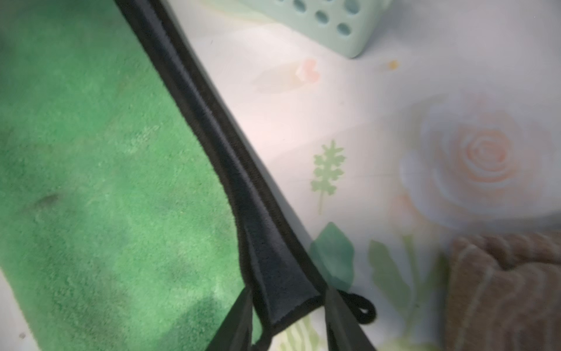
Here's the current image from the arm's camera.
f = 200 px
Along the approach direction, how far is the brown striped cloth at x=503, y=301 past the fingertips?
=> 10 millimeters
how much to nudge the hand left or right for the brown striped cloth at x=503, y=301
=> 126 millimeters to the right
